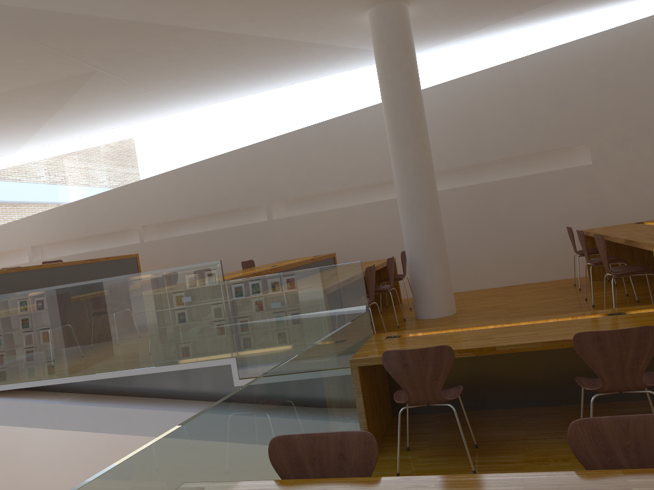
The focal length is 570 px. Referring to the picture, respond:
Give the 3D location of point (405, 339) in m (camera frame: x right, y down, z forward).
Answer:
(0.53, 0.63, 3.77)

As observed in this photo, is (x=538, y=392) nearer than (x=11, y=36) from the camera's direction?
Yes

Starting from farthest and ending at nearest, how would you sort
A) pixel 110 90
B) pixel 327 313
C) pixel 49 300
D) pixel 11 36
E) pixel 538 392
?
1. pixel 110 90
2. pixel 11 36
3. pixel 49 300
4. pixel 327 313
5. pixel 538 392

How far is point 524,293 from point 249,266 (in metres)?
3.44

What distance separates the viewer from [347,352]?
3619 mm

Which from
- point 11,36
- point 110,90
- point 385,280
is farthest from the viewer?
point 110,90

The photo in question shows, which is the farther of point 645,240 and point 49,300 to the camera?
point 49,300

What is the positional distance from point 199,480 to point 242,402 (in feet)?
1.32

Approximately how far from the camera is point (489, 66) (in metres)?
7.42

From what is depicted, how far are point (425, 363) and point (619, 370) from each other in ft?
3.07

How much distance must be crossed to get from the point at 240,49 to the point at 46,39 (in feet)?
6.75

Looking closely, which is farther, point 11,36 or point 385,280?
point 385,280

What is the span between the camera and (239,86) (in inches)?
310

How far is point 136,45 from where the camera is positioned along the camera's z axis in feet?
20.4

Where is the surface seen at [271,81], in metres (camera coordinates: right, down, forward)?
(-0.77, -2.27, 7.84)

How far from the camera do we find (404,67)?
5759mm

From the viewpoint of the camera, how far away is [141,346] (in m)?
4.56

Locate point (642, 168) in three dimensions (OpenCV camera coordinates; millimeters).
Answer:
(3824, -926, 6871)

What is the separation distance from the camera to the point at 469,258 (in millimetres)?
7505

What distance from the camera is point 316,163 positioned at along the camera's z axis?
26.4 feet

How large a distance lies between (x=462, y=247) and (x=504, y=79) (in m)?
2.22

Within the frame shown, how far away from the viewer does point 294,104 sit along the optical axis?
8206 mm

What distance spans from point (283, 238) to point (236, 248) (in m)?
0.76
